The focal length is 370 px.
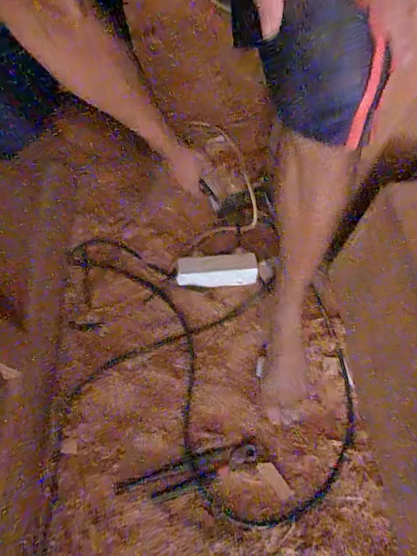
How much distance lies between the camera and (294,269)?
0.712 m

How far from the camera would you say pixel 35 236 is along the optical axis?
636mm

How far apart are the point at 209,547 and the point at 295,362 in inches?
12.38

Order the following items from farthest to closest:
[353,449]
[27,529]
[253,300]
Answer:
[253,300]
[353,449]
[27,529]

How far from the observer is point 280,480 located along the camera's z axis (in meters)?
0.578

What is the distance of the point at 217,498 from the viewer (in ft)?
1.840

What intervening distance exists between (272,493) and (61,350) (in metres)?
0.417

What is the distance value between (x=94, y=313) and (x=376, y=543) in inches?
22.98

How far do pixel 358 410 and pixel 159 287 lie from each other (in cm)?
41.8

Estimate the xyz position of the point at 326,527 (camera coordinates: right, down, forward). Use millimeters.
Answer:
(178, 376, 552)

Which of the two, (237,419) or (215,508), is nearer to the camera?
(215,508)

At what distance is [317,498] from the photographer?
0.573 m

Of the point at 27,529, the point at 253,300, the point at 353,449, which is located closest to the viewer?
the point at 27,529

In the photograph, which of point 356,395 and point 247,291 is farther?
point 247,291

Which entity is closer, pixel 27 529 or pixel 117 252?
pixel 27 529

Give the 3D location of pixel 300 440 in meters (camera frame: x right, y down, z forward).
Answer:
(0.153, 0.271, 0.610)

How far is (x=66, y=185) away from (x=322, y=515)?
70.5 centimetres

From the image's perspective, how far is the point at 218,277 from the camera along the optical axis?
73.9 centimetres

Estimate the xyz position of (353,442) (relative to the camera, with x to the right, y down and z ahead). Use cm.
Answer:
(23.9, 27.1, 60.3)

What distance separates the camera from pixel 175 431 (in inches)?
24.48

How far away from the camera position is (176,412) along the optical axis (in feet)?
2.087

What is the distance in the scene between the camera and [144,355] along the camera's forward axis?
2.230 ft

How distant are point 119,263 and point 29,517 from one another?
0.432 metres
